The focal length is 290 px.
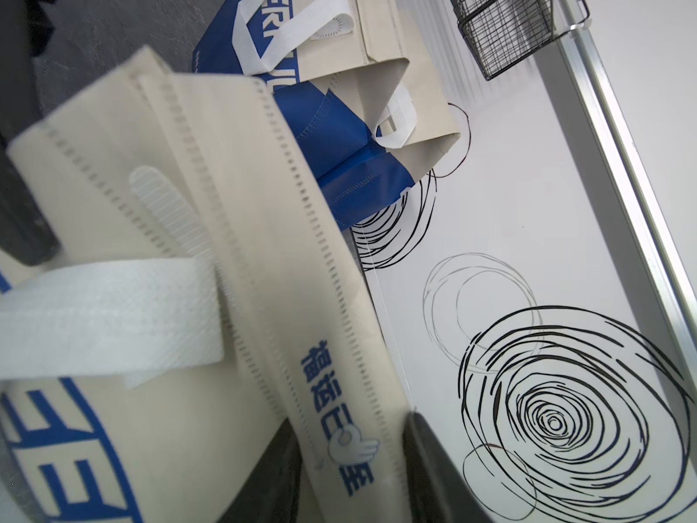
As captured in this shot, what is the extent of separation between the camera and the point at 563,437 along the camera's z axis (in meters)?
0.456

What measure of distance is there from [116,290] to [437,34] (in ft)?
2.038

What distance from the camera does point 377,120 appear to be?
28.9 cm

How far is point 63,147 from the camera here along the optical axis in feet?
0.237

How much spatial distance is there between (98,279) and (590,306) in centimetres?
54.8

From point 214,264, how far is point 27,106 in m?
0.054

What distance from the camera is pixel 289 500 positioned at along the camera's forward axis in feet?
0.248

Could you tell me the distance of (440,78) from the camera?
1.697 ft

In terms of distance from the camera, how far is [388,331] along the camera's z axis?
607 mm

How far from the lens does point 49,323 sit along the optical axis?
0.076 m

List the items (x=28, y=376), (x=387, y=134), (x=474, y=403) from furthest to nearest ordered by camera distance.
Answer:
(x=474, y=403) → (x=387, y=134) → (x=28, y=376)

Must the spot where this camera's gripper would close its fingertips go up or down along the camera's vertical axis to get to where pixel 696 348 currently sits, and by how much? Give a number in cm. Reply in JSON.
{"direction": "down", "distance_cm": 4.5}

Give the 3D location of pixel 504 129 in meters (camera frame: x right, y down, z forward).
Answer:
(0.253, -0.200, 0.467)

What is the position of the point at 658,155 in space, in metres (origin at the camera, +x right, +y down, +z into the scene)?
(0.394, -0.126, 0.362)

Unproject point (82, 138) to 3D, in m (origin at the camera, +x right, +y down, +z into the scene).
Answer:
(-0.064, -0.028, 0.072)

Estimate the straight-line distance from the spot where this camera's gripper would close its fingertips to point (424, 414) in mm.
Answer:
554

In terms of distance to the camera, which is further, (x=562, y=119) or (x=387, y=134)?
(x=562, y=119)

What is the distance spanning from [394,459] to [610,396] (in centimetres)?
51.8

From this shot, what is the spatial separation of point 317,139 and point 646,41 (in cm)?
44.1

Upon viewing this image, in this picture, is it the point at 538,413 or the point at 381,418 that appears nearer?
the point at 381,418

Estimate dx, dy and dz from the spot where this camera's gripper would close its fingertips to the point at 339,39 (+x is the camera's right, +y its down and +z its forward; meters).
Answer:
(-0.010, -0.221, 0.145)

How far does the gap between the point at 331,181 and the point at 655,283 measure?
41.3cm

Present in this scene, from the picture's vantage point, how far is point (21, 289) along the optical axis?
80 mm

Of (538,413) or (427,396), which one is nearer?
(538,413)

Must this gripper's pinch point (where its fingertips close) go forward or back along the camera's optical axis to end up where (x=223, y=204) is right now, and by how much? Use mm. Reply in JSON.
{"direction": "back", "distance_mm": 18}

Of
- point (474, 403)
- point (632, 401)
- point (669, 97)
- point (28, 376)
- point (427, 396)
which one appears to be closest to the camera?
point (28, 376)

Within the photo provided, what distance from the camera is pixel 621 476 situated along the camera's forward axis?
1.370ft
